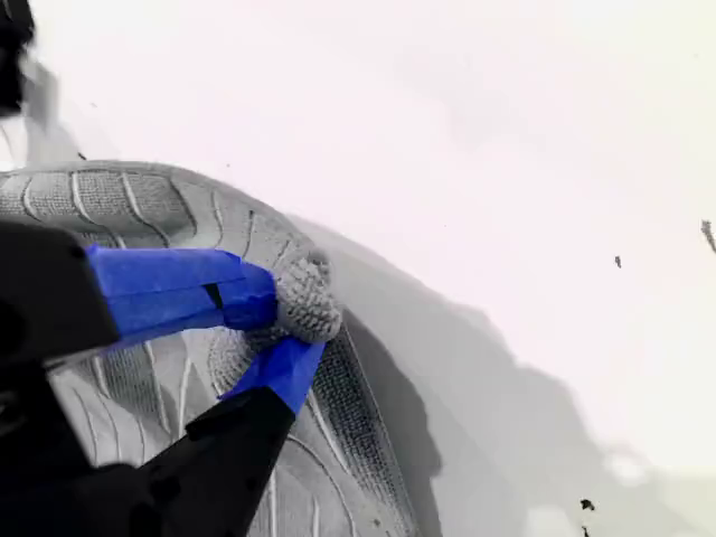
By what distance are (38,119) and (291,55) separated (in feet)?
0.81

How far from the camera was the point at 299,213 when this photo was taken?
215 mm

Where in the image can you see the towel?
(135, 207)

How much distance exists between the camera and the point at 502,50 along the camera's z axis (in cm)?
16.1

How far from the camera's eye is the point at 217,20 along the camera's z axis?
249 mm

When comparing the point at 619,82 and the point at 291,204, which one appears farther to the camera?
the point at 291,204

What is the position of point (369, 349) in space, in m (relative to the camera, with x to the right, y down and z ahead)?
(0.003, 0.032, 0.196)

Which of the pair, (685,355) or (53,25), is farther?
(53,25)

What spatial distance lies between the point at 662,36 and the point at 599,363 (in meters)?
0.09

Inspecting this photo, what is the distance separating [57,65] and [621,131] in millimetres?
357

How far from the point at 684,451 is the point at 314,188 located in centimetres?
15.3

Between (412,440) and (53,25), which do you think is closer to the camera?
(412,440)

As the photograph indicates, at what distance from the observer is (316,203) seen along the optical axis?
0.21m

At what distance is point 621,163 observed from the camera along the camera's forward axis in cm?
14.2

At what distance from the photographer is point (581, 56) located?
0.15m

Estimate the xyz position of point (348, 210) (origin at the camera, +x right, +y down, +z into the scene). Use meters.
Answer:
(-0.005, -0.023, 0.199)

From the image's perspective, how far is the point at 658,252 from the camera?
0.14 m

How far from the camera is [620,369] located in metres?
0.14
